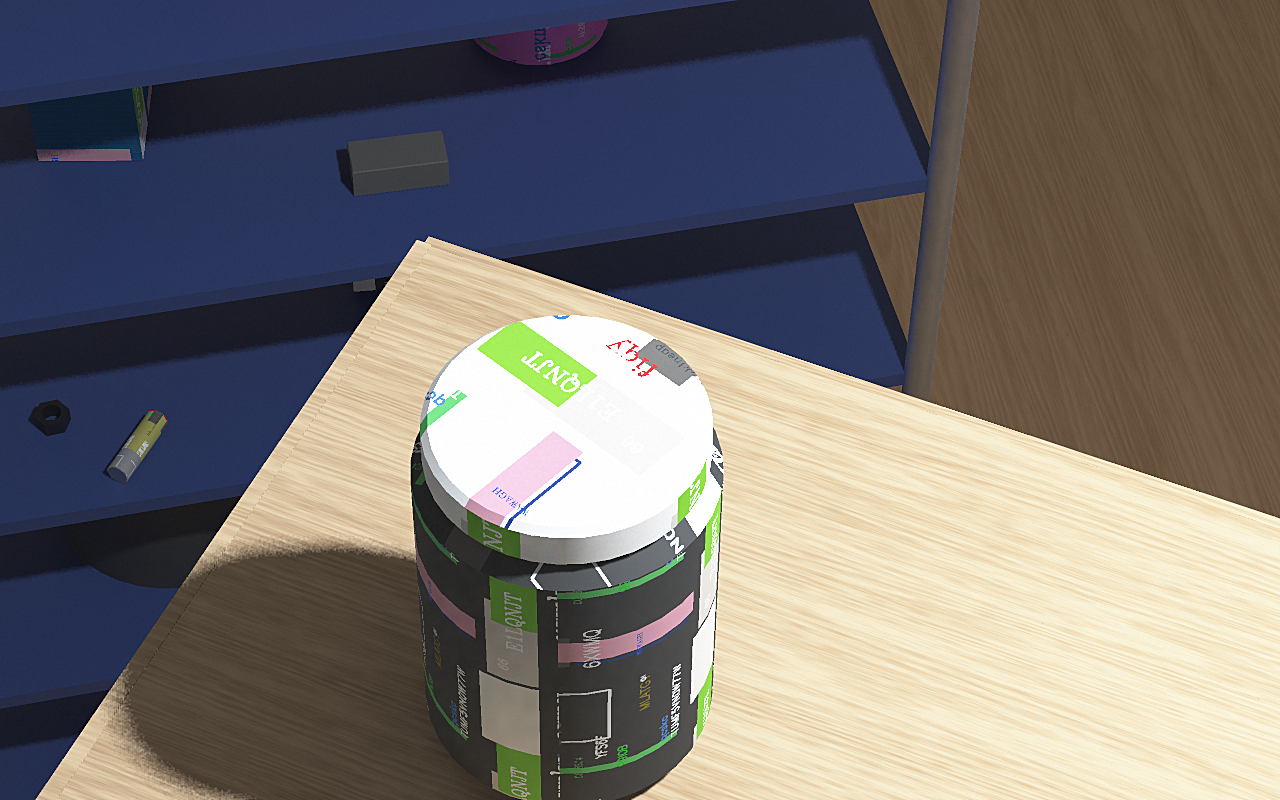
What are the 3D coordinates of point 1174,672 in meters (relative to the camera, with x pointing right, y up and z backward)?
(0.160, -0.082, -0.908)

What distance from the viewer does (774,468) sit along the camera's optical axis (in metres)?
0.958

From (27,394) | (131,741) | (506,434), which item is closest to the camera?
(506,434)

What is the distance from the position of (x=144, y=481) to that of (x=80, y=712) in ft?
1.195

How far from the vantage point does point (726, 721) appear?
89.4 centimetres

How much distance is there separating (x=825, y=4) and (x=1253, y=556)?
990 mm

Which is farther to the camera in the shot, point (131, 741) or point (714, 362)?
point (714, 362)

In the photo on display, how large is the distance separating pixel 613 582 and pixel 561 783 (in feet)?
0.300

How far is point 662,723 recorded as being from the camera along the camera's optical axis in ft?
2.799

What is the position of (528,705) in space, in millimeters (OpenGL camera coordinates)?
(-31, -84, -832)

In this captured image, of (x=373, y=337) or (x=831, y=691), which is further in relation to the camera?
(x=373, y=337)

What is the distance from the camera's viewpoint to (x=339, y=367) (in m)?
0.983

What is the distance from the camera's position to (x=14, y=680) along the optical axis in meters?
1.958

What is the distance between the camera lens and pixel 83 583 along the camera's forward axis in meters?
2.011

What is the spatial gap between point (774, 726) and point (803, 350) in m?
1.039

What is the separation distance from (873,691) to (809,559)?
5.3 cm

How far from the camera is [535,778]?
0.858 metres

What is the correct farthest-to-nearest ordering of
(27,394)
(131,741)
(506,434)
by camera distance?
(27,394) → (131,741) → (506,434)

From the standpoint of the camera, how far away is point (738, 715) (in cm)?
89.6

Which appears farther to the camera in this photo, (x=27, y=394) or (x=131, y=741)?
(x=27, y=394)

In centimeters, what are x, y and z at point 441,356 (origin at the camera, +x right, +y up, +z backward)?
(-6.5, 1.4, -98.8)

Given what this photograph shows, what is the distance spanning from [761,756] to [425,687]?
0.100 meters

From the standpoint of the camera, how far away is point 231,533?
0.938 meters
